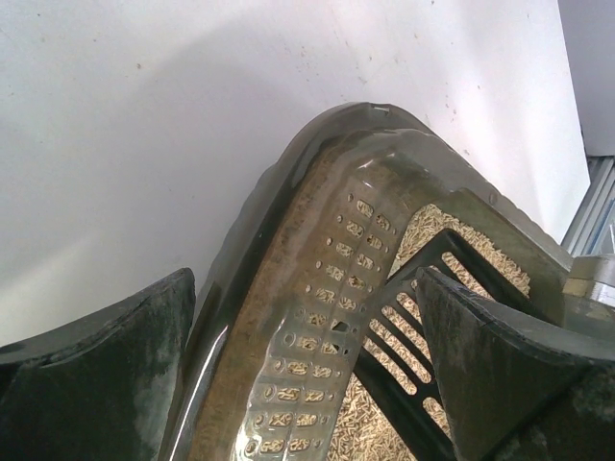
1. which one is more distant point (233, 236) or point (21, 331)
Point (233, 236) is the more distant one.
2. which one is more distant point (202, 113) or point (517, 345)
Point (202, 113) is the more distant one.
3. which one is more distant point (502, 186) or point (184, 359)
Point (502, 186) is the more distant one.
